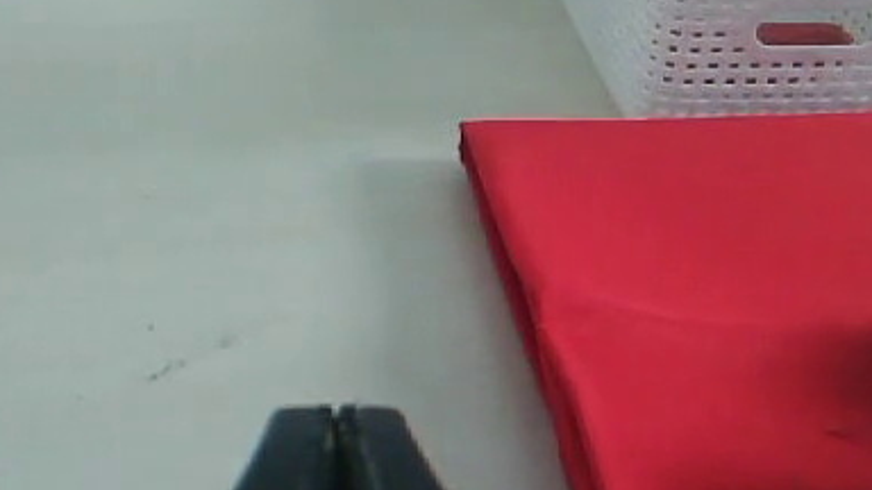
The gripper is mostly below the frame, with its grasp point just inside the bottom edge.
Fingertips: closer than 0.6 m to the red cloth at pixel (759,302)?
Answer:
Yep
